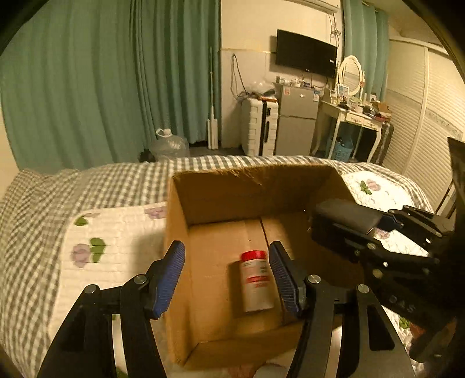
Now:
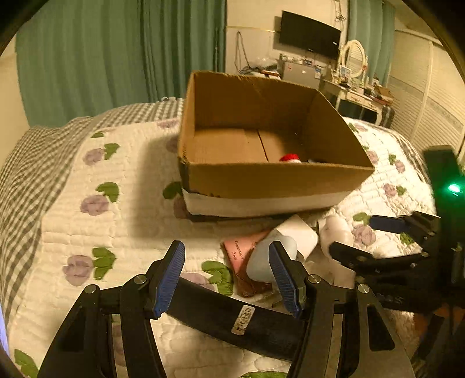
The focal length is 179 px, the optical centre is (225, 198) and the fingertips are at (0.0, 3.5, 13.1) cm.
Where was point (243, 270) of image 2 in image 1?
out of view
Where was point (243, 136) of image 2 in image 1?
[244, 232]
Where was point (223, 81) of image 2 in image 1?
[214, 178]
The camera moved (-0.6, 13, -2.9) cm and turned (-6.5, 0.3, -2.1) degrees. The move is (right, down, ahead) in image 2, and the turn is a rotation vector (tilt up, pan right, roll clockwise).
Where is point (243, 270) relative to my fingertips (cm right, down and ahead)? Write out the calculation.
Match in image 1: out of view, so can't triangulate
Estimated depth ≈ 17.3 cm
Right of the camera ≈ 1.8 cm
Down from the camera ≈ 7.4 cm
From the fingertips = (right, down, depth) - fingertips = (1.8, 7.4, 17.3) - (0.0, 3.5, 13.1) = (1.8, 3.9, 4.2) cm
Between the fingers? no
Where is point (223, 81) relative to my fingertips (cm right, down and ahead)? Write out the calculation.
Match in image 1: (214, 178)
Lens distortion: too large to triangulate
Estimated depth ≈ 22.3 cm
Right of the camera ≈ -0.4 cm
Down from the camera ≈ -17.3 cm
From the fingertips = (right, down, depth) - fingertips = (-0.4, -17.3, 22.3) - (0.0, 3.5, 13.1) = (-0.4, -20.8, 9.2) cm
Between the fingers? no
